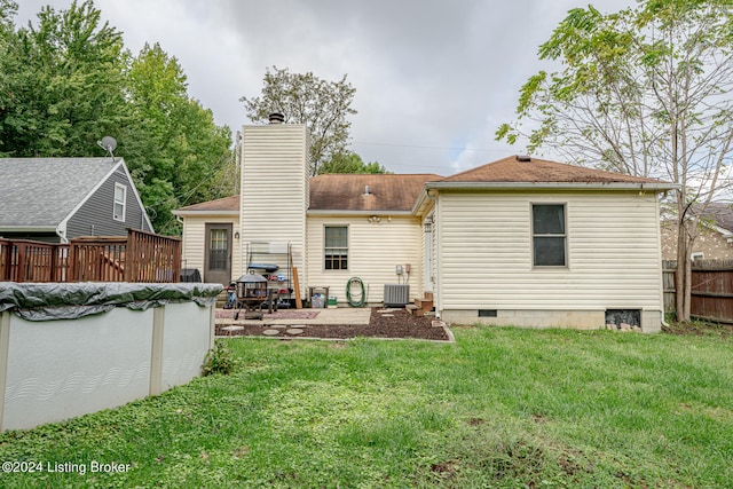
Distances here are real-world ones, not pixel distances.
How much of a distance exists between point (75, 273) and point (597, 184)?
8.52 metres

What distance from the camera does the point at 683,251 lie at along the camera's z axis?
328 inches

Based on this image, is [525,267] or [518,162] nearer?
[525,267]

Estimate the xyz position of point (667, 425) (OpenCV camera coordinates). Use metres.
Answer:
(2.25, 1.36, 2.82)

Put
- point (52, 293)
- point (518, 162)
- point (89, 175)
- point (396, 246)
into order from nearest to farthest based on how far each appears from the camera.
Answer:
point (52, 293) → point (518, 162) → point (396, 246) → point (89, 175)

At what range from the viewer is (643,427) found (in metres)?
2.77

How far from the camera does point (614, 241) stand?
7.34m

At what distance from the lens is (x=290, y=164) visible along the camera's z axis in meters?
10.3

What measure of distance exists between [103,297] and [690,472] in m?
4.13

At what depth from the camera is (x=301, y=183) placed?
10094 mm

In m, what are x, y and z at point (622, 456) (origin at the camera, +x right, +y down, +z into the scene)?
(1.58, 1.31, 2.33)

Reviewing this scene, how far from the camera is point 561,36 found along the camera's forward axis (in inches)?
340

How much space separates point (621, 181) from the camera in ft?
23.7

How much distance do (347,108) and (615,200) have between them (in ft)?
50.0

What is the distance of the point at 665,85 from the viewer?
27.1 feet

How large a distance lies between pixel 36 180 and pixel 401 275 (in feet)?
39.1

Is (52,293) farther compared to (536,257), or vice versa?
(536,257)

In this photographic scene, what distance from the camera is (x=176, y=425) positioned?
2734mm

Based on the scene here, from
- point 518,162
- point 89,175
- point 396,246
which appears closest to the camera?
point 518,162

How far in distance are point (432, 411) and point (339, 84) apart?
1931cm

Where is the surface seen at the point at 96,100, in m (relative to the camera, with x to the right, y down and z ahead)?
(-13.03, -6.97, 18.17)

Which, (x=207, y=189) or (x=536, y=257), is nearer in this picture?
(x=536, y=257)

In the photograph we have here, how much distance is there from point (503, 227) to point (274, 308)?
5610mm
